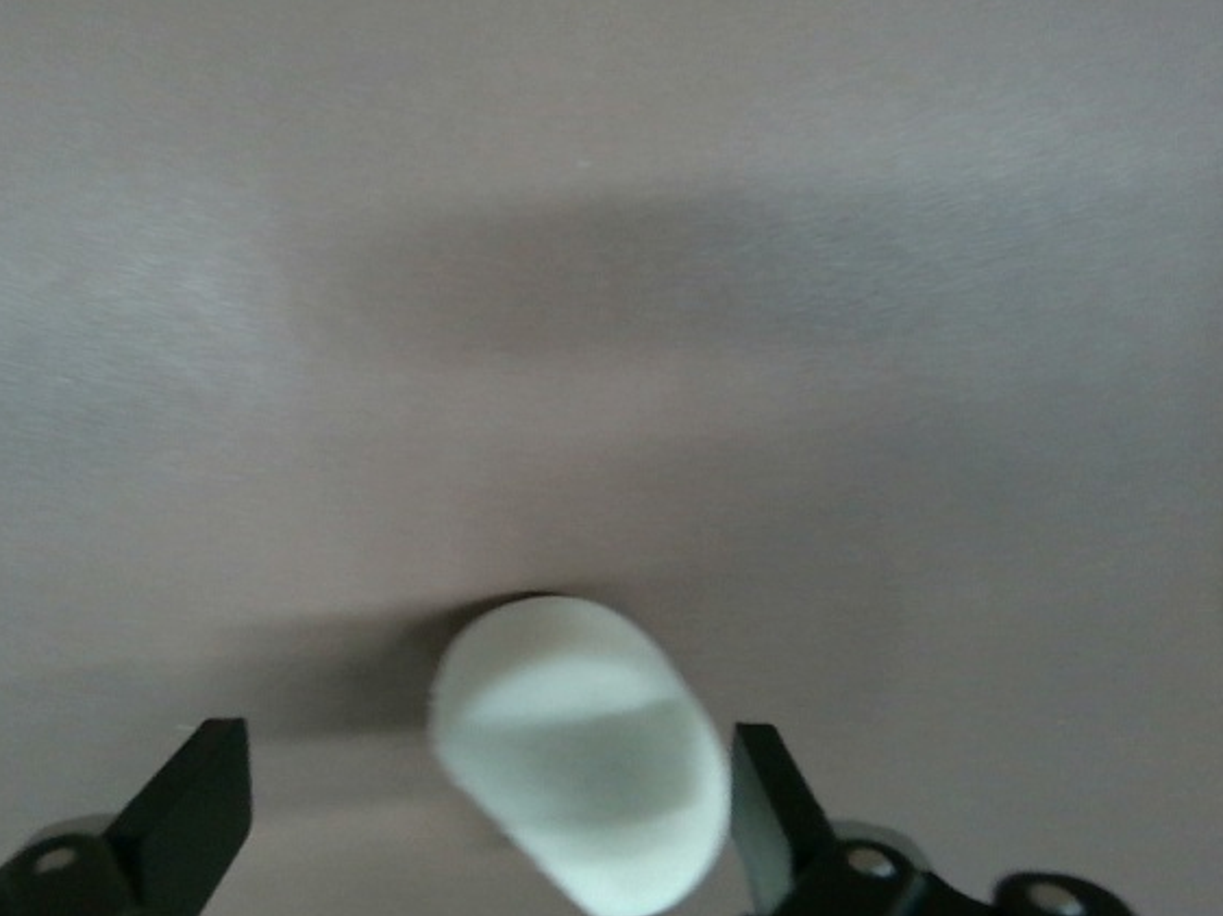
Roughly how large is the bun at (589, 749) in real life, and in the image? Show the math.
Physical span ≈ 6.7 cm
Opposite edges: (467, 627), (710, 870)
Span in the image = √((710 − 467)² + (870 − 627)²) = 344 px
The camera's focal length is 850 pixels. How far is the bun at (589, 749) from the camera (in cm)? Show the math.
Distance = focal length × physical span ÷ span in the image = 850 × 6.7 ÷ 344 = 16.6 cm
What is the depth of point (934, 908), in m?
0.102
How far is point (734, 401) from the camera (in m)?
0.183
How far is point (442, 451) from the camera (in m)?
0.179
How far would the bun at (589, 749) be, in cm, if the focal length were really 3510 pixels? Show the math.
Distance = focal length × physical span ÷ span in the image = 3510 × 6.7 ÷ 344 = 68.4 cm
